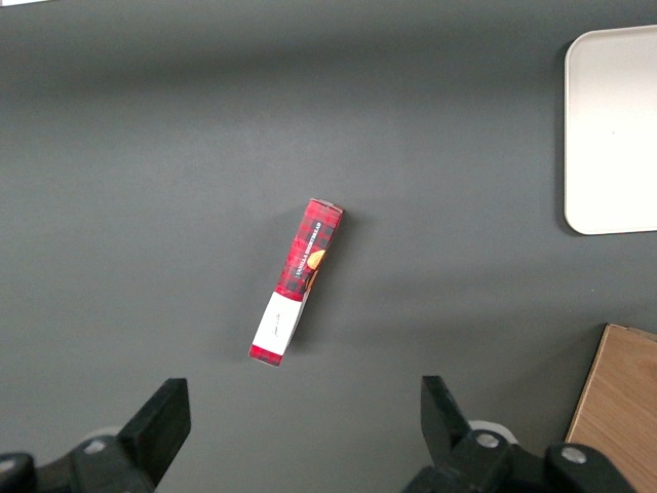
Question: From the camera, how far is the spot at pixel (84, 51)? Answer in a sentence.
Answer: The camera is separated from the spot at pixel (84, 51) by 52.8 cm.

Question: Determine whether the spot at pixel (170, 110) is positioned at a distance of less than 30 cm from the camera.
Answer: no

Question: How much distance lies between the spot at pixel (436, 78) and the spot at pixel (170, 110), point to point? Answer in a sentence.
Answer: In the real scene, the spot at pixel (436, 78) and the spot at pixel (170, 110) are separated by 35.6 cm, point to point.

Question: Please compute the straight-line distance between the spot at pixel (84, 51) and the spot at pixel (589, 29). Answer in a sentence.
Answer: Going straight from the spot at pixel (84, 51) to the spot at pixel (589, 29) covers 66.0 cm.

